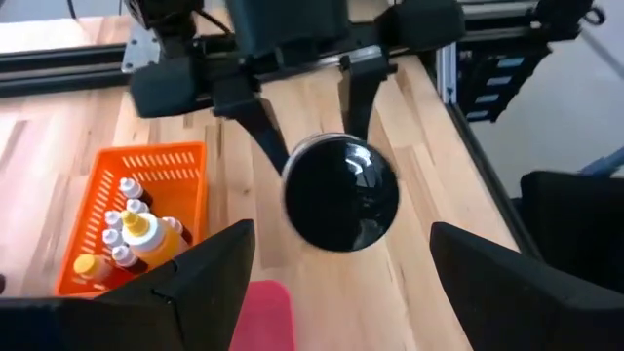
From the camera, how far is the black cap seen at column 342, row 195, in m? Number only.
0.117

Can you tell if the spot at pixel column 45, row 199 is closer to the camera than the spot at pixel column 326, row 156? Return a boolean.
False

Which is more close to camera, the spot at pixel column 127, row 290 or the spot at pixel column 369, row 207?
spot at pixel column 127, row 290

Distance from camera to the spot at pixel column 348, row 129: does it exceed 0.09m? Return a boolean.
True

Report the depth value at the spot at pixel column 191, row 256. [m] Number only.
0.077

